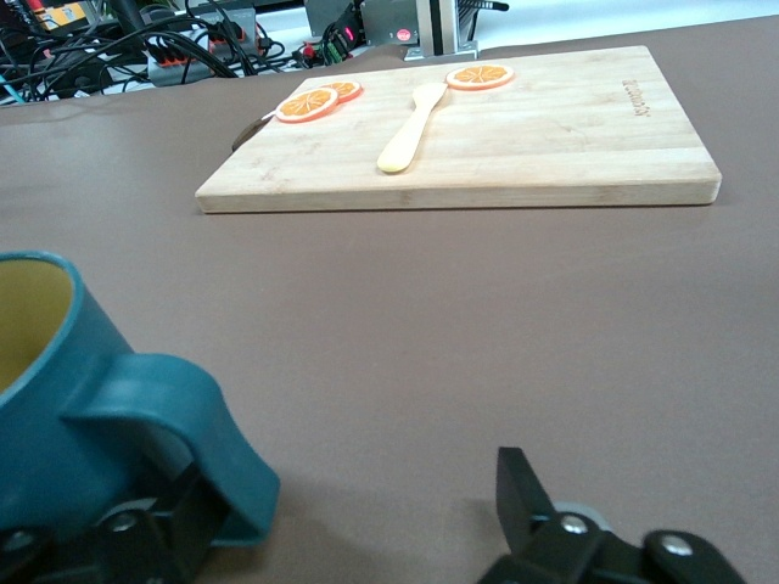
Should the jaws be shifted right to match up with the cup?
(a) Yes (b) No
b
